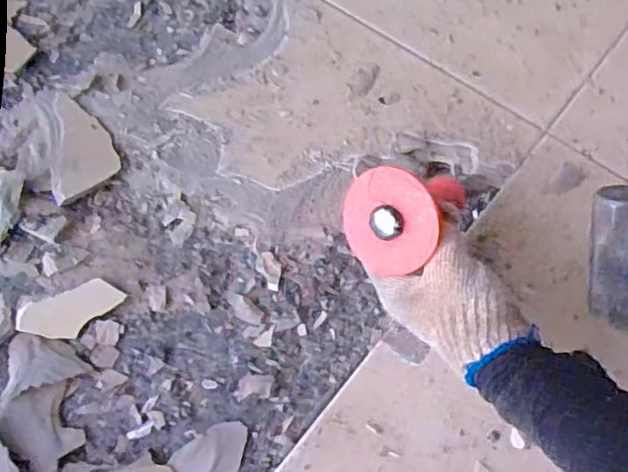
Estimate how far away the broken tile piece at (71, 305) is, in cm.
50.3
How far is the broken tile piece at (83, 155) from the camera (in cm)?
57.0
